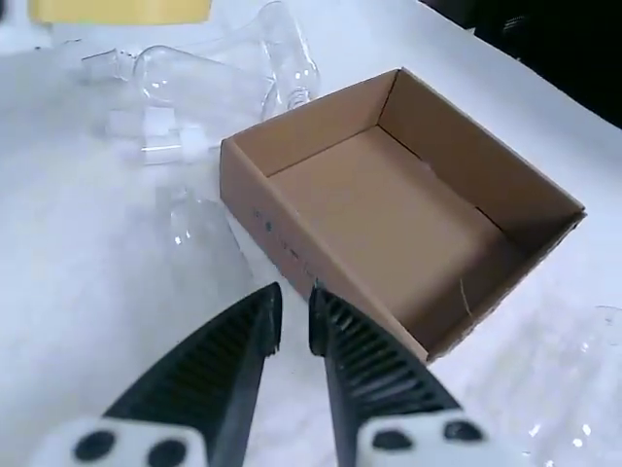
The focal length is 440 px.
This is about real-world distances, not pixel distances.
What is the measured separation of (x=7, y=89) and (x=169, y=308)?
20.5 centimetres

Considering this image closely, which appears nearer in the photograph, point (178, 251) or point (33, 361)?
point (33, 361)

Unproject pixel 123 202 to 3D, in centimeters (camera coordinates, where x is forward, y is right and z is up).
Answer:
(26.6, -11.9, 1.9)

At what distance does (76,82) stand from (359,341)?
311mm

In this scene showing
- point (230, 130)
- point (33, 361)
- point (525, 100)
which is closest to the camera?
point (33, 361)

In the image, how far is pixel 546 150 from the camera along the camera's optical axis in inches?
14.40

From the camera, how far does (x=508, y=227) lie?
0.292 m

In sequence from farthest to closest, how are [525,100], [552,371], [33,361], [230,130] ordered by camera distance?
[525,100] → [230,130] → [552,371] → [33,361]

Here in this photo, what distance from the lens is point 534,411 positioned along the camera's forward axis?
238 mm

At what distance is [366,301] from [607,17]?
0.461 metres

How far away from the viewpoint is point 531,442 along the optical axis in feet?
0.748

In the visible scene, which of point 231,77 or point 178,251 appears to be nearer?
point 178,251

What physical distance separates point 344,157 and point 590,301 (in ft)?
0.621

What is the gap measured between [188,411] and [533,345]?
235mm

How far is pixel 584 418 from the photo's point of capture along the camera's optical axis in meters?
0.240

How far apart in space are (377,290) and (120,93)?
23.0 cm

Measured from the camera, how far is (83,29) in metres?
0.351

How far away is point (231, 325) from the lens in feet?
0.364

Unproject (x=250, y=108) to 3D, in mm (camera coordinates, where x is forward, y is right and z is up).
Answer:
(333, -53, 95)

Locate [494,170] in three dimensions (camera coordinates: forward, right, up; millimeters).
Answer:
(281, 111, 40)

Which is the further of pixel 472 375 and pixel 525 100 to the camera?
pixel 525 100

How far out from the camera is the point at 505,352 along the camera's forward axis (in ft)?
0.836

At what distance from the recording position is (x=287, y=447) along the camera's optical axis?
0.679 ft
